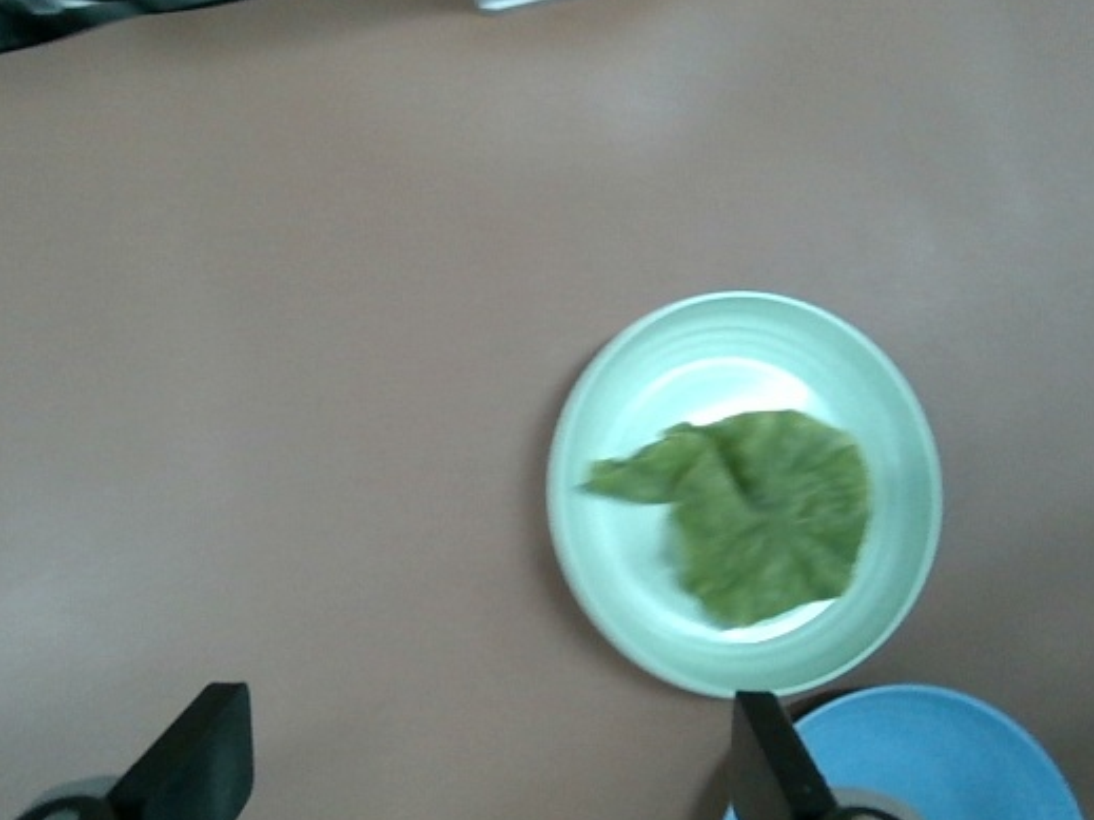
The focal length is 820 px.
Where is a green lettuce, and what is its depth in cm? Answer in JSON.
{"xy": [764, 490], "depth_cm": 40.6}
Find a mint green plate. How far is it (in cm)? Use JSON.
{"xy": [702, 359], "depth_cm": 42.0}
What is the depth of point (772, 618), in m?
0.406
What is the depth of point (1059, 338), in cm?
45.7
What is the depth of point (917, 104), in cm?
46.1
